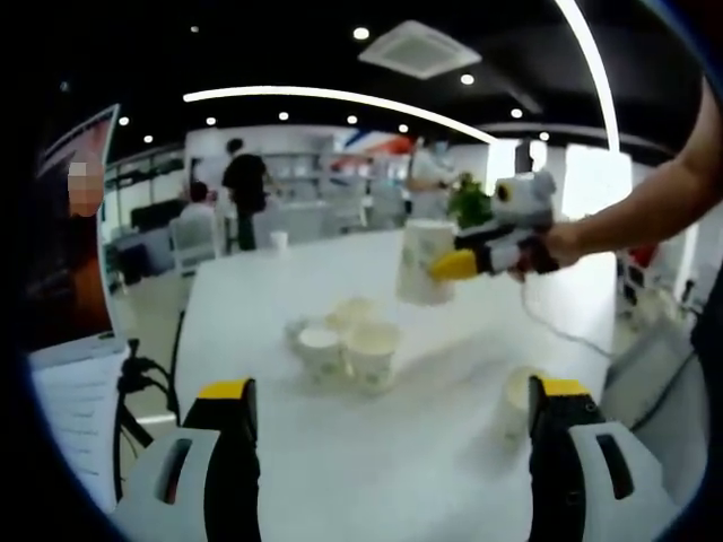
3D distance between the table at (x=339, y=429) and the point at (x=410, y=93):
4.76 m
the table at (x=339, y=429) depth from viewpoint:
0.25 m
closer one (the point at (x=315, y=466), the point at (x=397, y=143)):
the point at (x=315, y=466)
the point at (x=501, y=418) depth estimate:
0.21 m
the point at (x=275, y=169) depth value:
4.18 m
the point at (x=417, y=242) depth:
0.24 m
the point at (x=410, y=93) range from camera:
3.40 m
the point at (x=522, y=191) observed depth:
0.24 m
